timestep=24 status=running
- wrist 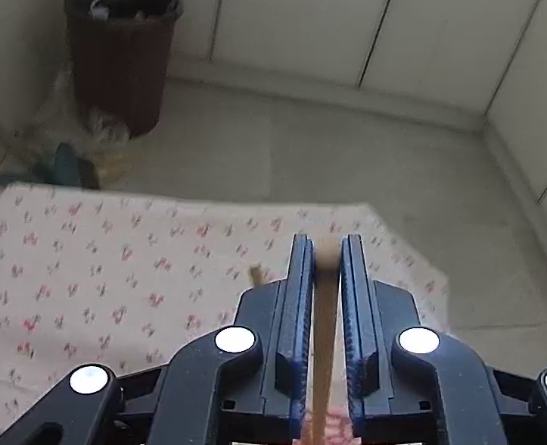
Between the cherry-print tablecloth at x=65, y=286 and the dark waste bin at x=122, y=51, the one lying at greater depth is the dark waste bin.
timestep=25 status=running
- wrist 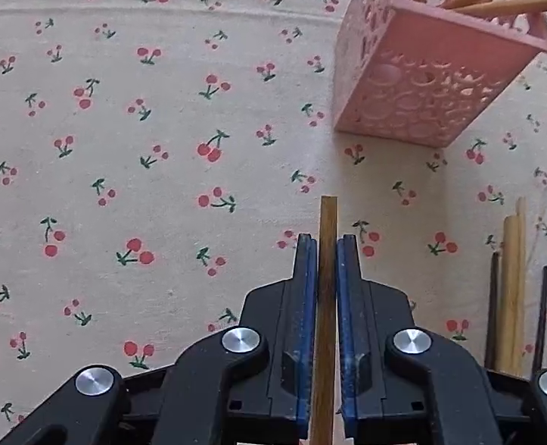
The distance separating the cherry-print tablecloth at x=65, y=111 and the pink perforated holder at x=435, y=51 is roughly 7.2 inches.
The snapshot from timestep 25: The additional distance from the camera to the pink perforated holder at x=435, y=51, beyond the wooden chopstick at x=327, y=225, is 1.6 inches.
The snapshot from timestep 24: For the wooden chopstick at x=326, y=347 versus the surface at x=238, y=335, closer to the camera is the surface at x=238, y=335.
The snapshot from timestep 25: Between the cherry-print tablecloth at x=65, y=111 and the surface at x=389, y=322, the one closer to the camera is the surface at x=389, y=322.
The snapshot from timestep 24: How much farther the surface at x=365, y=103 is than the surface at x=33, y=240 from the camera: 30.9 inches.
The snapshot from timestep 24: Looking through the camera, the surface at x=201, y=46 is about 43.8 inches away.
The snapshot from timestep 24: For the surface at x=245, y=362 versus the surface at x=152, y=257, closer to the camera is the surface at x=245, y=362.
